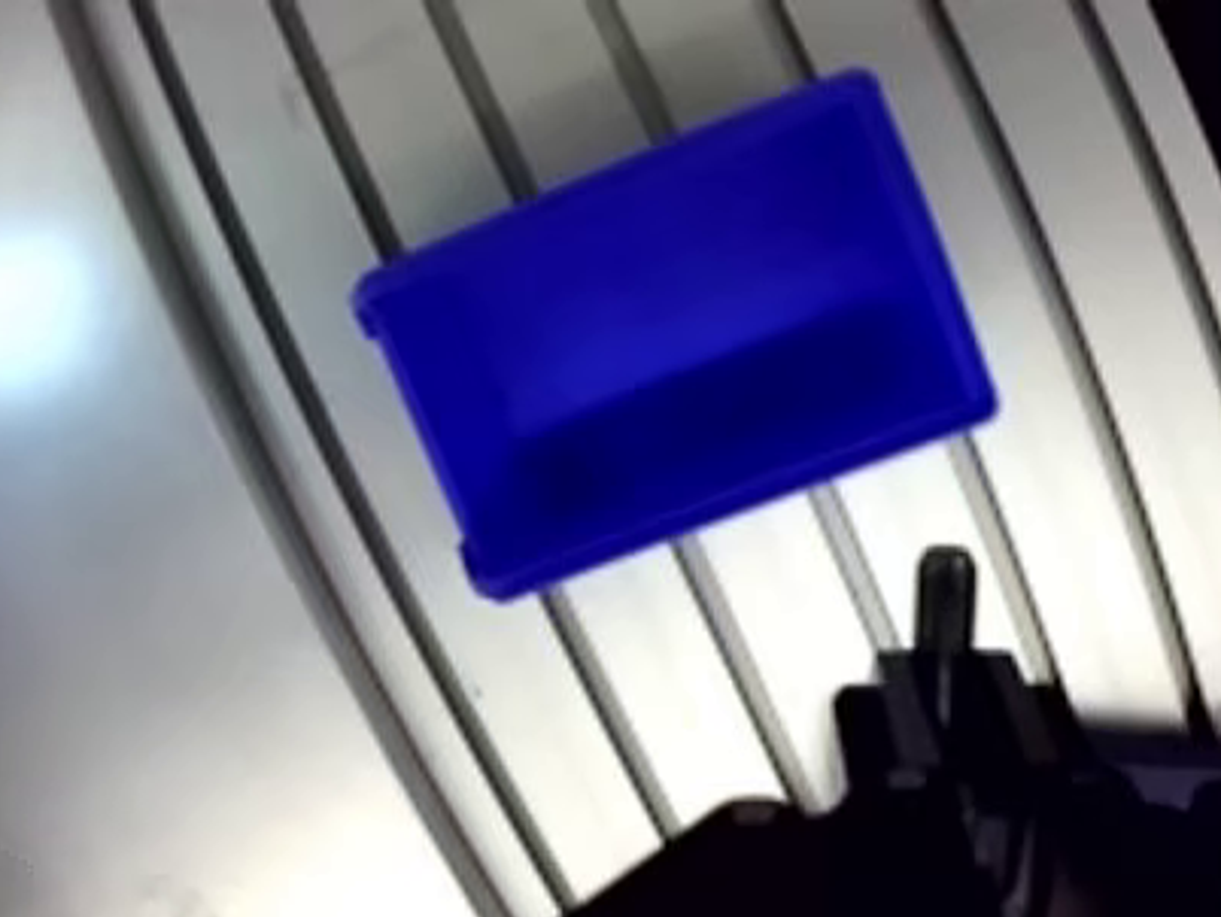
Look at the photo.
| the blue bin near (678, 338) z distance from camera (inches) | 15 |
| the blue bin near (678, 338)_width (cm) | 10 |
